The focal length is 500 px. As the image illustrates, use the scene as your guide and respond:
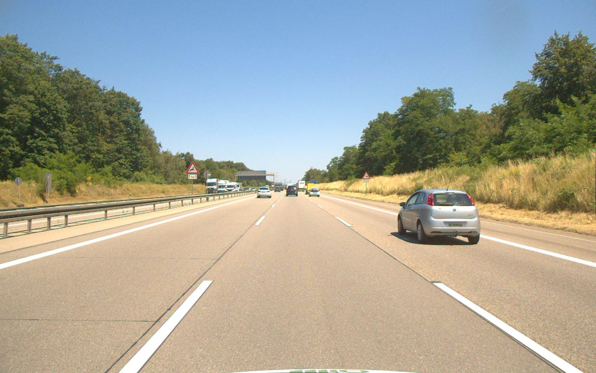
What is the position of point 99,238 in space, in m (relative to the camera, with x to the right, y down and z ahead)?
(-5.70, 1.48, 14.06)

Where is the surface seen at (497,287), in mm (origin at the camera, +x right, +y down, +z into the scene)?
(2992, 1524, 7725)

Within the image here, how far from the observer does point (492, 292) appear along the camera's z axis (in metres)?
7.29

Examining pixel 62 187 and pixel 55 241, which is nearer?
pixel 55 241

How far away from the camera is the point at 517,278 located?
856 cm

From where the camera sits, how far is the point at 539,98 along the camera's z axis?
5779cm

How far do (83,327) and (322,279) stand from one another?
13.2 ft

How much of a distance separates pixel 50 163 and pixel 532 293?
75128 millimetres

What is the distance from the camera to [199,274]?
28.4 feet

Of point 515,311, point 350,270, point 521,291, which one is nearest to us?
point 515,311

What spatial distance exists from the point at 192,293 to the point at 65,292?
177 centimetres

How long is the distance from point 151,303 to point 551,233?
14.9m

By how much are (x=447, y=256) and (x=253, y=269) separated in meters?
4.67

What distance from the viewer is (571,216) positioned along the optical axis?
20.5 metres

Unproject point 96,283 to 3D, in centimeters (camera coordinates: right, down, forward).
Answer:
(-320, 147, 776)

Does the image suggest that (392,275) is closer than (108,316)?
No

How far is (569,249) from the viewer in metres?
12.6

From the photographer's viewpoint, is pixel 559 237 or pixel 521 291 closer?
pixel 521 291

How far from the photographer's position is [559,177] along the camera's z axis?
25091 millimetres

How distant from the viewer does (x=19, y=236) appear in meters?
14.8

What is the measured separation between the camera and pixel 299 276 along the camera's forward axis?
28.1 ft

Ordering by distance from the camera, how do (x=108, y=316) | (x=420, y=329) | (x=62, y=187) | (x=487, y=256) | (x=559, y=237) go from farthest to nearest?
(x=62, y=187) → (x=559, y=237) → (x=487, y=256) → (x=108, y=316) → (x=420, y=329)

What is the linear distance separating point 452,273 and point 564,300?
2.20m
